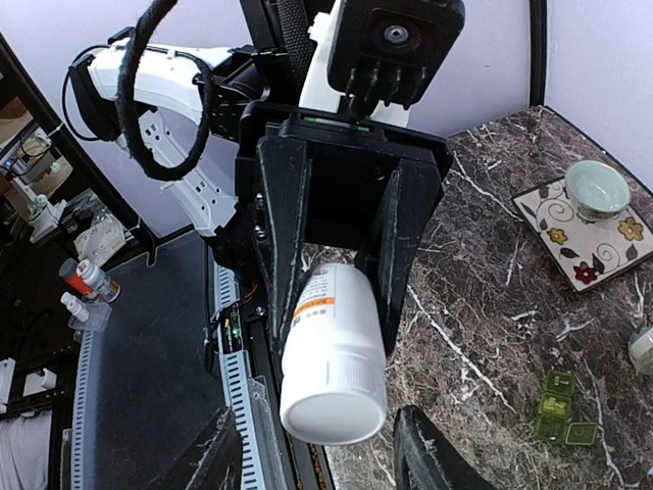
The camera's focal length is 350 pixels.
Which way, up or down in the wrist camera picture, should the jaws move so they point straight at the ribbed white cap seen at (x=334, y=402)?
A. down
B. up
B.
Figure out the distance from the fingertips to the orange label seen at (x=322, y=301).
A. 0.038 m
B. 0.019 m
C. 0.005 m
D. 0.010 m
A.
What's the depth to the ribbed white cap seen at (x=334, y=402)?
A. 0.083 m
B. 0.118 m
A.
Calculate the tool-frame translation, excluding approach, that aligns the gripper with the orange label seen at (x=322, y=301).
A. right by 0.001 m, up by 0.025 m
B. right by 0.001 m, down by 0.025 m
A.
